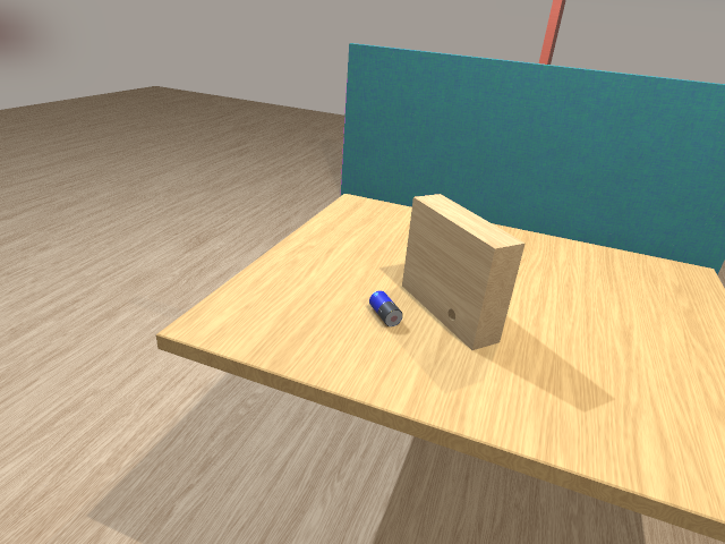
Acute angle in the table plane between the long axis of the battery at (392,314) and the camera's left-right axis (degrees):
66 degrees
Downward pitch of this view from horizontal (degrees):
29 degrees
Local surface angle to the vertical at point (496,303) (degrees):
0 degrees
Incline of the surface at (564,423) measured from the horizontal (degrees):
0 degrees
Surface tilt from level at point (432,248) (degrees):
90 degrees
